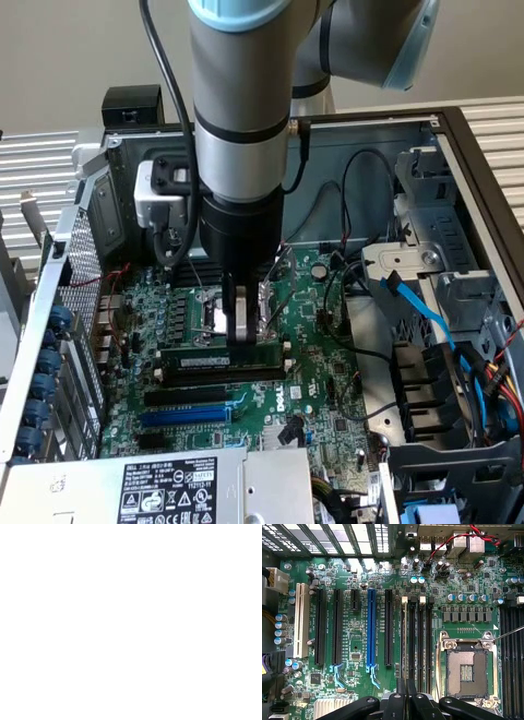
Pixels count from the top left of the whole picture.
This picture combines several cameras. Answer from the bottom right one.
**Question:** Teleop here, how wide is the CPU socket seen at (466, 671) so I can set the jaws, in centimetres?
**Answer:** About 4.9 centimetres, judging by the image.

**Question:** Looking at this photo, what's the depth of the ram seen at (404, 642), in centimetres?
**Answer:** I'd say 19.7 centimetres.

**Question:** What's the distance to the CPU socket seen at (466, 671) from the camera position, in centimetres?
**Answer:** 19.6 centimetres from the camera.

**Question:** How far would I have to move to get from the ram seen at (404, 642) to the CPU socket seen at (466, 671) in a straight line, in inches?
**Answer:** It's about 3.3 inches.

